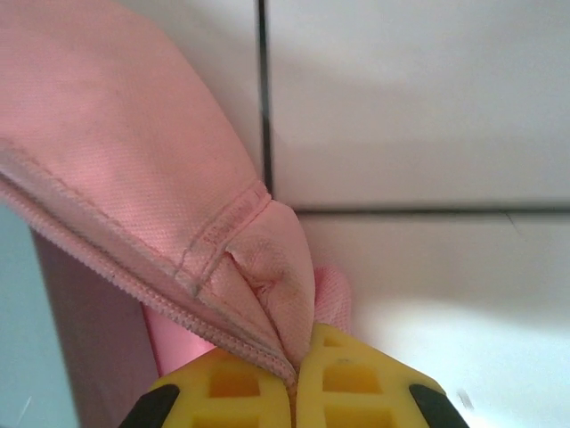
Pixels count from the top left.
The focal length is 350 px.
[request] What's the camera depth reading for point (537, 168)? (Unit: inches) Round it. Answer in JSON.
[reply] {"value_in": 4}
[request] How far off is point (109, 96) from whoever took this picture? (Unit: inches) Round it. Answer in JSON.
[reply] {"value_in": 3}
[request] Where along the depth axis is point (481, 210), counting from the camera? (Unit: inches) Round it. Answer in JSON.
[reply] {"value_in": 4}
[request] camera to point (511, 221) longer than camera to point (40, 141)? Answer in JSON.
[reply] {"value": true}
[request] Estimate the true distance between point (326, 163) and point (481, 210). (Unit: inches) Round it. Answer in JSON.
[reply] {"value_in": 2}
